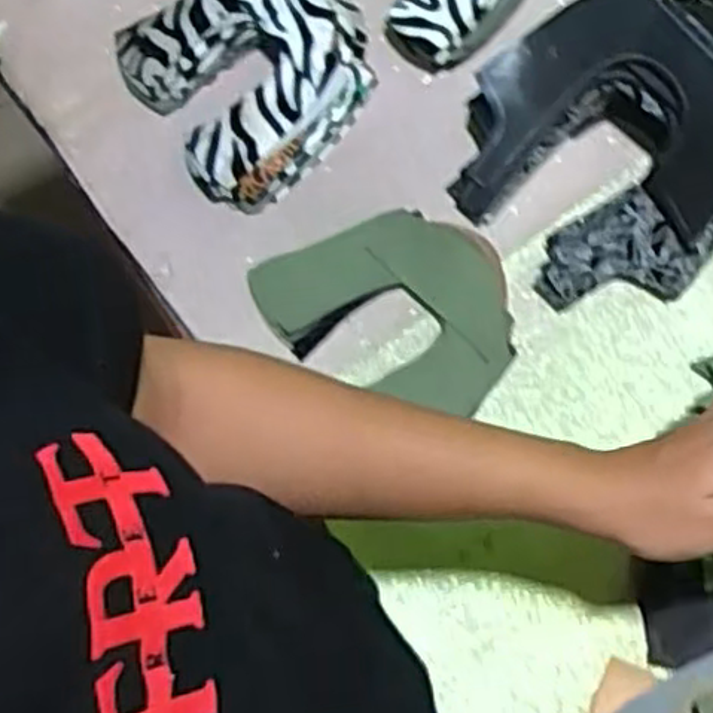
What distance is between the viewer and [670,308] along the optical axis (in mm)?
632

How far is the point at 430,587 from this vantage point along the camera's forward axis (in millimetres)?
588

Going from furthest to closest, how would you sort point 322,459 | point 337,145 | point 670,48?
point 337,145 > point 670,48 > point 322,459

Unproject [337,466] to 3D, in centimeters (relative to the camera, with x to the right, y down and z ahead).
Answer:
(-0.6, 4.6, 42.2)

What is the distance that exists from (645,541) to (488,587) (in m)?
0.17

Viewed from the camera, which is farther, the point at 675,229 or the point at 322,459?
the point at 675,229

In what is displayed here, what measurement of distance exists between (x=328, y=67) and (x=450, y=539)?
0.33 metres

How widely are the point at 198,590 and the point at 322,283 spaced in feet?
1.35

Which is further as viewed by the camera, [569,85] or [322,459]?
[569,85]

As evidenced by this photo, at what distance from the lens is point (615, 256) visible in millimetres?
623

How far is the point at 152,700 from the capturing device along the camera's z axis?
0.776 ft

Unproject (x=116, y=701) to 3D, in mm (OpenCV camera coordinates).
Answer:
(-51, 75, 228)

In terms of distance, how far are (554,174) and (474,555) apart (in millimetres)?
275

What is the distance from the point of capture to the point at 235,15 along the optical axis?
27.04 inches

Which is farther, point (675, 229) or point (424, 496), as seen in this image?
point (675, 229)

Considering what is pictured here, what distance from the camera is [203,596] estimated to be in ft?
0.84

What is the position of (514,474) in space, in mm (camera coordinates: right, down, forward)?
(72, 52, 432)

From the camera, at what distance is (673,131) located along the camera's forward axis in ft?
1.95

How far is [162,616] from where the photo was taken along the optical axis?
0.24 m

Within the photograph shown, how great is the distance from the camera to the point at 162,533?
0.25 m

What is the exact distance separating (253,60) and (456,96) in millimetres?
154

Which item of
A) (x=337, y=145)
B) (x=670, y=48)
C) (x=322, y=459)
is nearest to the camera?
(x=322, y=459)

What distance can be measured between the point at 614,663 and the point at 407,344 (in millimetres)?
234
